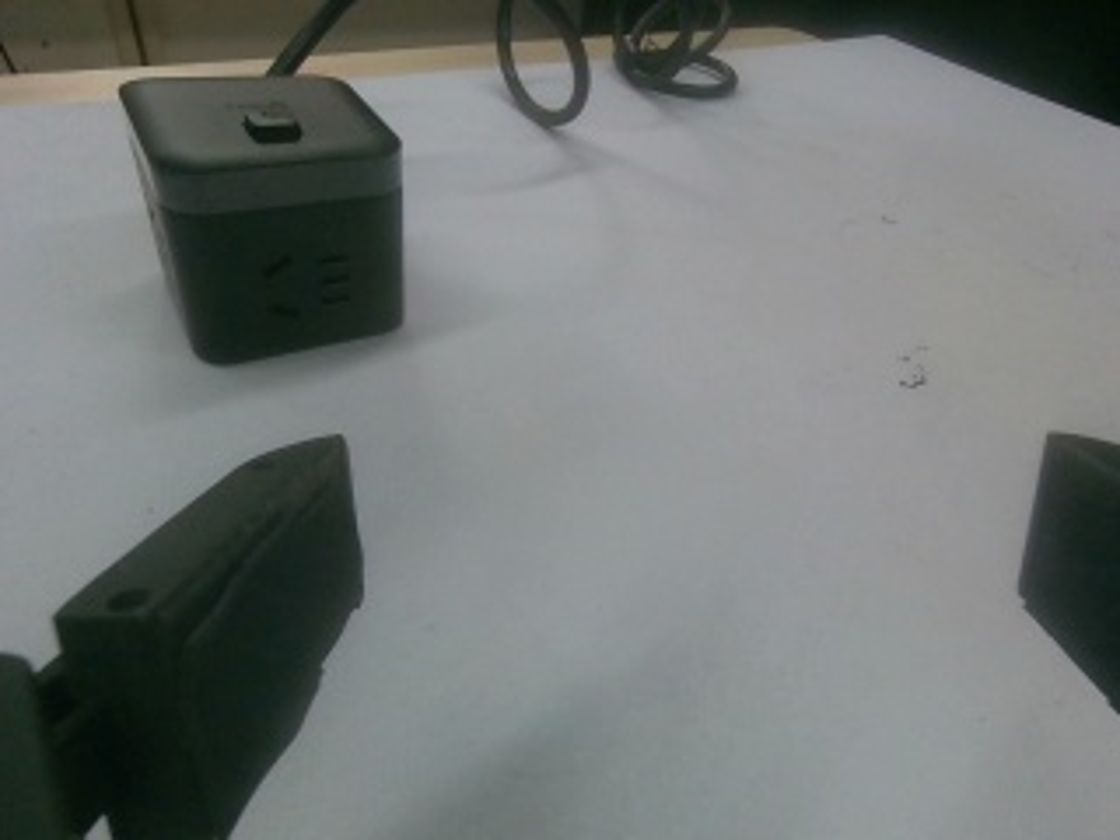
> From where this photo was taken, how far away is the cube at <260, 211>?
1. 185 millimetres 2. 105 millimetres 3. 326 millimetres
1.
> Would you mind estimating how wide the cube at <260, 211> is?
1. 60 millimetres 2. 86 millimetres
1.
